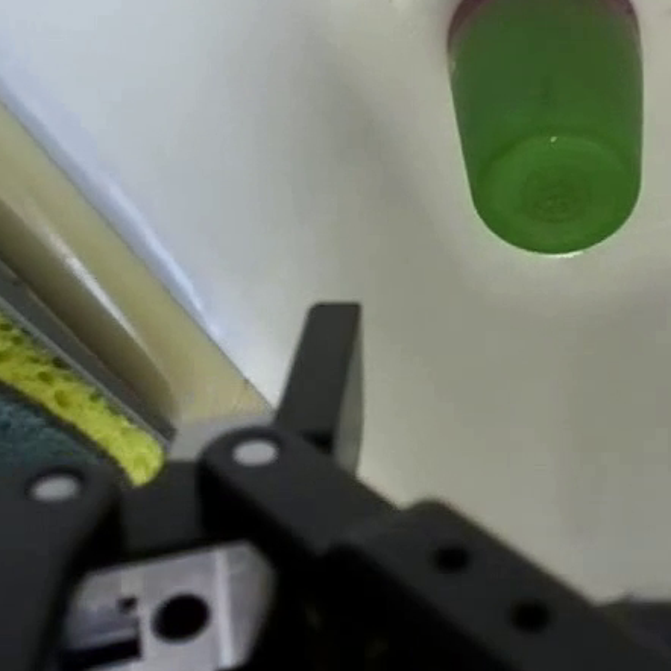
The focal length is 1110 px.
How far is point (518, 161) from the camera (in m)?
0.37
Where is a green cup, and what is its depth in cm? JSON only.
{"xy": [541, 22], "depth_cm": 39.1}
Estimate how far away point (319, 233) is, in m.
0.39
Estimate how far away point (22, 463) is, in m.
0.25
